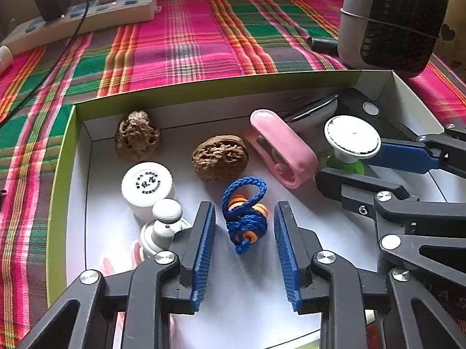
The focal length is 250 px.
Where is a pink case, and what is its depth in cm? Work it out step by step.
Location: (300, 164)
Opposite edges: (251, 114), (307, 180)
Apparent size = √((307 - 251)² + (180 - 114)²) = 87 px
Real size ≈ 4.8 cm
Depth = focal length · real size / apparent size = 250 · 4.8 / 87 = 13.8 cm
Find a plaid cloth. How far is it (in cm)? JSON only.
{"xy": [219, 27], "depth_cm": 27.7}
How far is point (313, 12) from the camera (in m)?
0.347
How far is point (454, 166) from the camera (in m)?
0.108
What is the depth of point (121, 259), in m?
0.108
